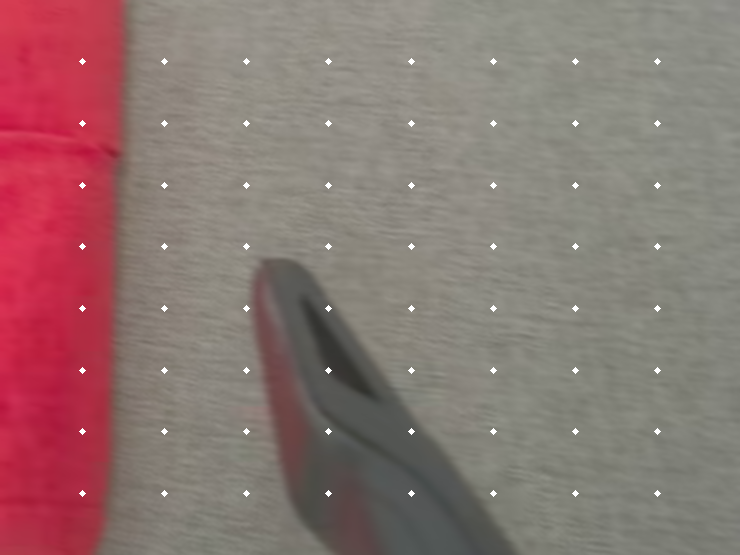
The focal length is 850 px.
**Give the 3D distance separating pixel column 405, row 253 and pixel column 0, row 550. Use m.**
0.117

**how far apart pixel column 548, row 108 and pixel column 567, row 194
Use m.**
0.027

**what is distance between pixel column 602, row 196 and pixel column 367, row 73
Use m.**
0.067

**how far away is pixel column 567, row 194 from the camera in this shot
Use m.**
0.232

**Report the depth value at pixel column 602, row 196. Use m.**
0.233

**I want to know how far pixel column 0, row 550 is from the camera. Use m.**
0.161

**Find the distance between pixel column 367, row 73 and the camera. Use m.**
0.245

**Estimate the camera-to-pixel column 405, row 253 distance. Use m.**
0.220

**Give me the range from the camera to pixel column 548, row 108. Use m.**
0.244

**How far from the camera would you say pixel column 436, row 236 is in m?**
0.223

